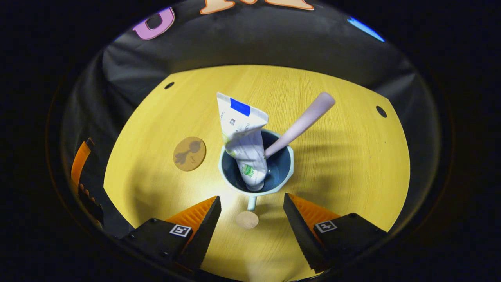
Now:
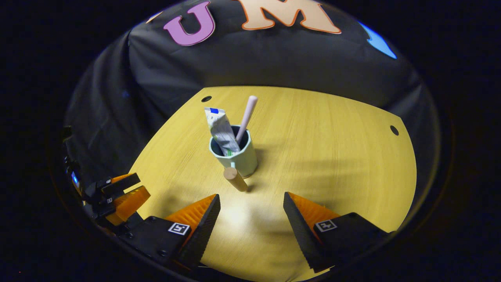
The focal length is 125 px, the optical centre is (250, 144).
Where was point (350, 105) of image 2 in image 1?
[329, 82]
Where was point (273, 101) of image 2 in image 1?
[231, 80]
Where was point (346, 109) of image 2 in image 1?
[322, 86]
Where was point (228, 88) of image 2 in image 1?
[192, 72]
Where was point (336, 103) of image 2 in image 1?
[310, 79]
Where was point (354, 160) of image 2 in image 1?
[324, 151]
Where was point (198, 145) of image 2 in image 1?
[152, 136]
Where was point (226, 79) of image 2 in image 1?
[189, 63]
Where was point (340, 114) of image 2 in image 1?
[312, 91]
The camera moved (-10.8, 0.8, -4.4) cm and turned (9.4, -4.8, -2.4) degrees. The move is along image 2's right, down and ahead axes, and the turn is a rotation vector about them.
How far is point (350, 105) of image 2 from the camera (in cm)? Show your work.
Match in image 1: (329, 82)
Lens distortion: too large to triangulate
Depth by eye ≈ 36.2 cm
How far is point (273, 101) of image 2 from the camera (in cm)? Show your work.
Match in image 1: (231, 80)
Lens distortion: too large to triangulate
Depth by eye ≈ 44.1 cm
